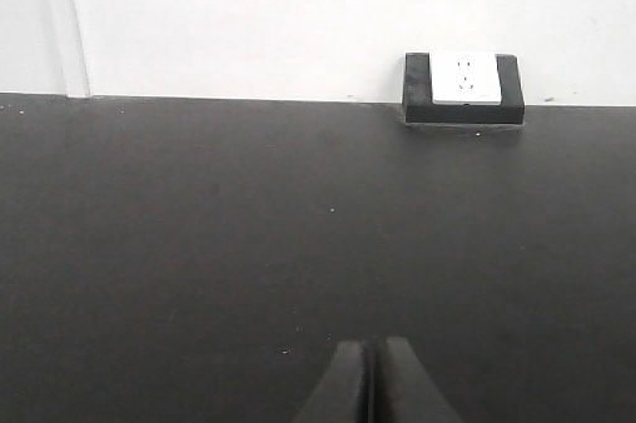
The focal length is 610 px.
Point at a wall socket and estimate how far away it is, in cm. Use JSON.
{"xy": [465, 78], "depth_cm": 78.1}
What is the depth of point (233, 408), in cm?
32.2
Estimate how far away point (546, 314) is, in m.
0.406
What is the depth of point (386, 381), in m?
0.098
